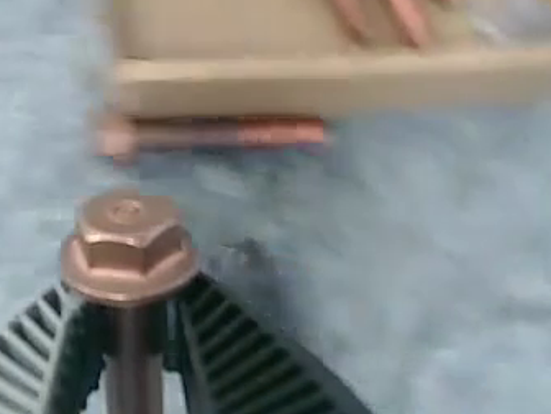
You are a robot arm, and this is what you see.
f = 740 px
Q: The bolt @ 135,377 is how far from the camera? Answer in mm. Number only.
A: 112
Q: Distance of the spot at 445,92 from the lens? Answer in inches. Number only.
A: 9.3
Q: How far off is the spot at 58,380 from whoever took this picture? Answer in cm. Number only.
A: 9.7
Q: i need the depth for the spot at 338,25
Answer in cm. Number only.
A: 26.2
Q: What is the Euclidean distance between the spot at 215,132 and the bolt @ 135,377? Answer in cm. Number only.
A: 12.8
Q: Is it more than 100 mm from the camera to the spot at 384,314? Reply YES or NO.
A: YES
